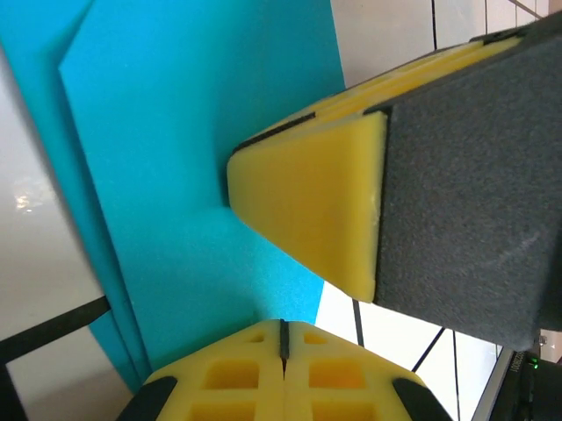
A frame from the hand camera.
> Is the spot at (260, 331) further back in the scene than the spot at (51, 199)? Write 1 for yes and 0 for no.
1
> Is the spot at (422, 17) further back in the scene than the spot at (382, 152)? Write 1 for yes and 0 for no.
1
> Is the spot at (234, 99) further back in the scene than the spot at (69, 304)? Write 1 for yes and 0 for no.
1
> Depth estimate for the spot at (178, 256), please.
0.077 metres.
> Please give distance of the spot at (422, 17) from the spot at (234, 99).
0.130 metres.
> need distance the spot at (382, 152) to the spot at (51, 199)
0.056 metres.
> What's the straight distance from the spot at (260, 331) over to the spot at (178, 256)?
0.027 metres.
